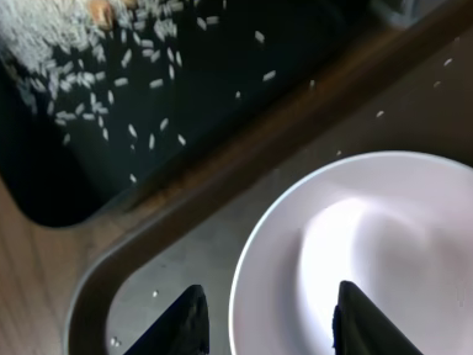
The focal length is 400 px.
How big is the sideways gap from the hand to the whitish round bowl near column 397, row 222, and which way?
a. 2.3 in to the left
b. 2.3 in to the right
b
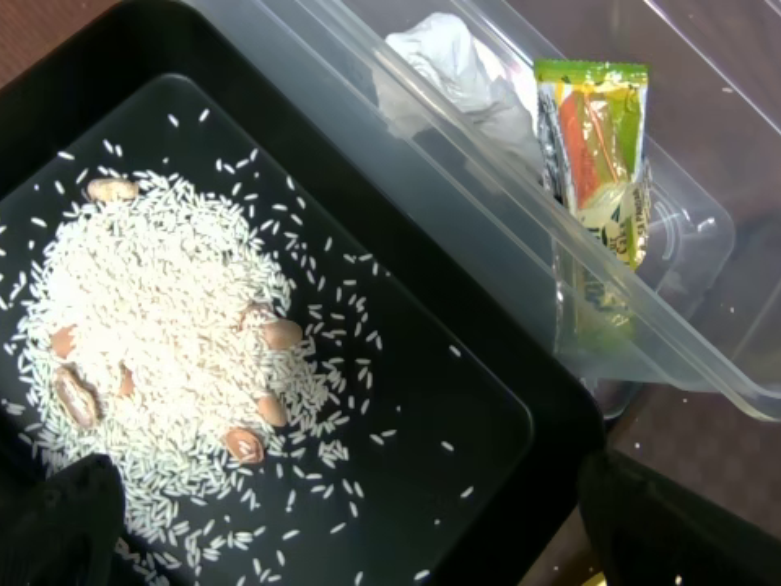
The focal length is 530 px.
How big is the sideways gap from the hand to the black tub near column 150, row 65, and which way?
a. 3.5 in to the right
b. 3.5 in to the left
b
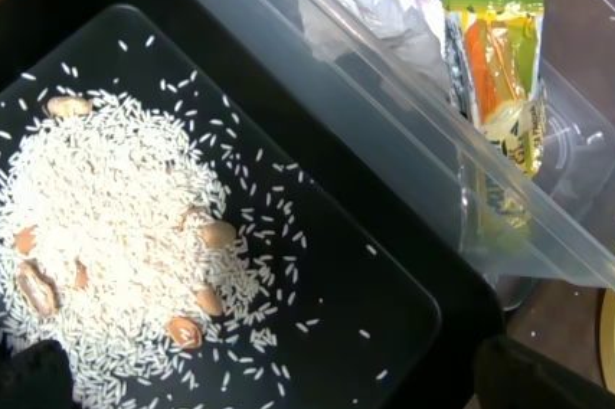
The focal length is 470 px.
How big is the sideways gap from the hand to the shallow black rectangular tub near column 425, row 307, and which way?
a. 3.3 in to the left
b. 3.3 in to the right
b
